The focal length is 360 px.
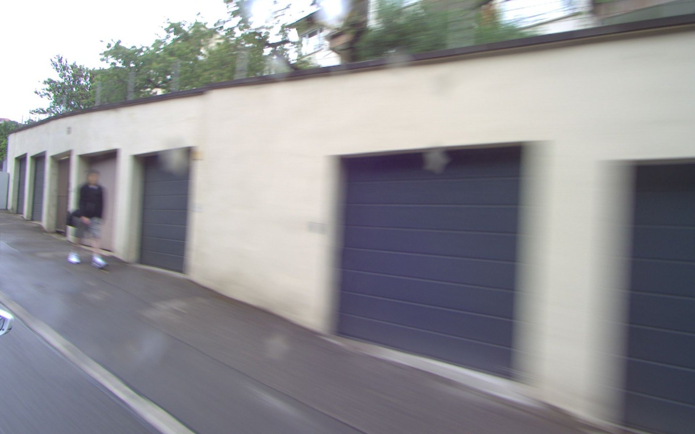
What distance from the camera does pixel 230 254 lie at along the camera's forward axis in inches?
219

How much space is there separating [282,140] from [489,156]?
9.13ft

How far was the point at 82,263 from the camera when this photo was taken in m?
7.04

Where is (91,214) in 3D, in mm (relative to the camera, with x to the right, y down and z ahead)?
(-4995, -225, 6920)

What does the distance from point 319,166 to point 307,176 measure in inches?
9.2

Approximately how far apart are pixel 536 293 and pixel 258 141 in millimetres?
4058

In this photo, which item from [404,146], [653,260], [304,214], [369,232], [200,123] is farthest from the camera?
[200,123]

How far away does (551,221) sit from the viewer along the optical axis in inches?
129

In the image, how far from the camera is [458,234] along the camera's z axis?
386cm

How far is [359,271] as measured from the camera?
14.8ft

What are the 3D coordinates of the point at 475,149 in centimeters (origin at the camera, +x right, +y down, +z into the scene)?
(134, -79, 378)

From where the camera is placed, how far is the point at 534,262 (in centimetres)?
330

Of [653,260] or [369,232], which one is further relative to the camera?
[369,232]

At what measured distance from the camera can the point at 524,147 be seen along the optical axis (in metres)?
3.48

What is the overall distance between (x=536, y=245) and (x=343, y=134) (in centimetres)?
253

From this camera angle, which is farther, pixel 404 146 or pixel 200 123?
pixel 200 123

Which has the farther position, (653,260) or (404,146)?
(404,146)

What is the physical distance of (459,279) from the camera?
12.6 ft

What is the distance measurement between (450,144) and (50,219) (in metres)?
12.7

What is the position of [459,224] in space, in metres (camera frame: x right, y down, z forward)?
(1.20, -0.03, 3.88)

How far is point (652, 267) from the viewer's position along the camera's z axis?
10.1 ft

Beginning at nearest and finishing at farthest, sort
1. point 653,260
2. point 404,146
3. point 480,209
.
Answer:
point 653,260
point 480,209
point 404,146

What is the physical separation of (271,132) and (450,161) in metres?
2.60
